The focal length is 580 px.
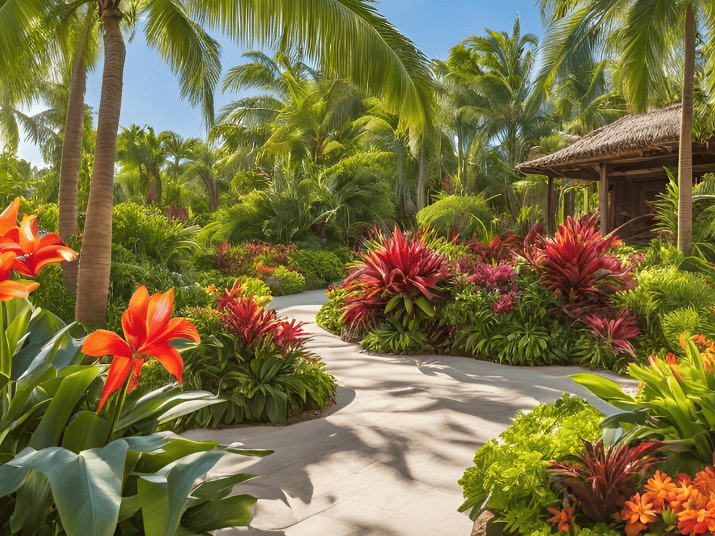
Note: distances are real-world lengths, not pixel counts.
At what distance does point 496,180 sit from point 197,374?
25563 millimetres

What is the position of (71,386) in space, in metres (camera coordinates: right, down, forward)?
(-0.82, 0.34, 1.71)

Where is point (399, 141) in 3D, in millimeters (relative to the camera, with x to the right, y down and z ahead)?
(1725, -5097, 23108)

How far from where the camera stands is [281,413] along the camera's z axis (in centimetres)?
420

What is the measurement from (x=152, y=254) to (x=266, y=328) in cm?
447

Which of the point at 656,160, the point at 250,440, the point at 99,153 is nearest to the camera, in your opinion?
the point at 250,440

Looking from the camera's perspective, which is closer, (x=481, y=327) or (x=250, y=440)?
(x=250, y=440)

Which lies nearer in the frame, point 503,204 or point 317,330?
point 317,330

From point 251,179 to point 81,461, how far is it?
1064 inches

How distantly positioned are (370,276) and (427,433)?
13.0ft

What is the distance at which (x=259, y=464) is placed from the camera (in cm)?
327

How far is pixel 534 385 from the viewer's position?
5131 millimetres

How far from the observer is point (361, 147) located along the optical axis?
26.8 metres

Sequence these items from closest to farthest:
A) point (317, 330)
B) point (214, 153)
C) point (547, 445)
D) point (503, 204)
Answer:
point (547, 445)
point (317, 330)
point (503, 204)
point (214, 153)

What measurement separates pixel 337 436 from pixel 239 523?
6.46 ft

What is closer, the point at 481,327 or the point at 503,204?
the point at 481,327

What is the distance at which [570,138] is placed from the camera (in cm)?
2195

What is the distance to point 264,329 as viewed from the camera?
4.57 m

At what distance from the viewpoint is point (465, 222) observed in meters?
19.5

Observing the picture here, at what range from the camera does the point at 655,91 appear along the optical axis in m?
9.17

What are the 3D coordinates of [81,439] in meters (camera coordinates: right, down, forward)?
(-0.78, 0.49, 1.69)

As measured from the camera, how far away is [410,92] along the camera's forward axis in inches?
228

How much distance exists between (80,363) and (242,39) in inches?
174
